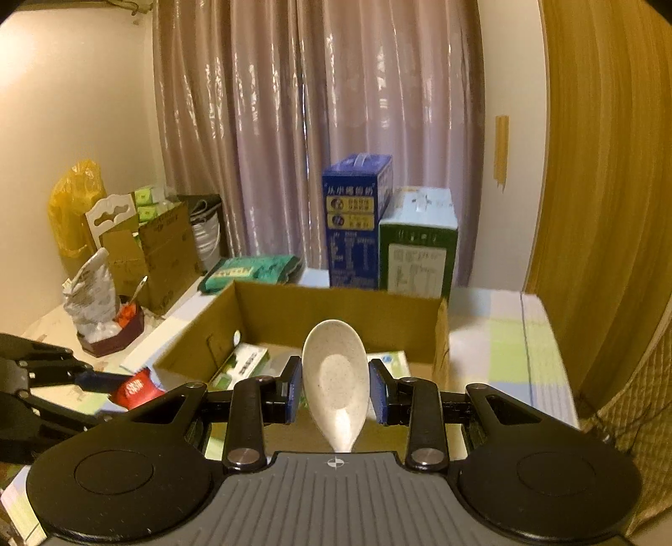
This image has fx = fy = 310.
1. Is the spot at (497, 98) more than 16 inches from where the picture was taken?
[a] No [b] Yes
b
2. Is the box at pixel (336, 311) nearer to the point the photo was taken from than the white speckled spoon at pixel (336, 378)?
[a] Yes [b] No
b
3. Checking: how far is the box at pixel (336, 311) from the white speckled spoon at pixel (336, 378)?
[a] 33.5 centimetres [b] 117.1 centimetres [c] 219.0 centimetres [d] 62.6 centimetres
a
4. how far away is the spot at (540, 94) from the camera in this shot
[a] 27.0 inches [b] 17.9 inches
b
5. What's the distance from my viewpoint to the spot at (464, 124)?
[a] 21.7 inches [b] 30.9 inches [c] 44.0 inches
c
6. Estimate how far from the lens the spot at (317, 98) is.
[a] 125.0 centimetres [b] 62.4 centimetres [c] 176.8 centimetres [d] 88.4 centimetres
a
